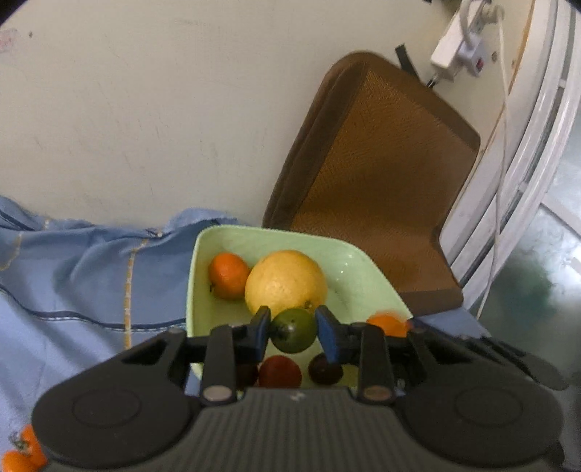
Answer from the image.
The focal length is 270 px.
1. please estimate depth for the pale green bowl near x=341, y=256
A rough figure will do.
28 centimeters.
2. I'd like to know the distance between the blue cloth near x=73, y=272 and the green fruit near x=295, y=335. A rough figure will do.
21 centimeters.
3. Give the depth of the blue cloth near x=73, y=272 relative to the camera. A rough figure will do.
18 centimeters.
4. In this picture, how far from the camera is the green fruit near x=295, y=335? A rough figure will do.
13 centimeters.
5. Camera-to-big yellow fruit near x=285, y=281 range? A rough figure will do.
19 centimeters.
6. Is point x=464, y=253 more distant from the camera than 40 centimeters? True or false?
True.
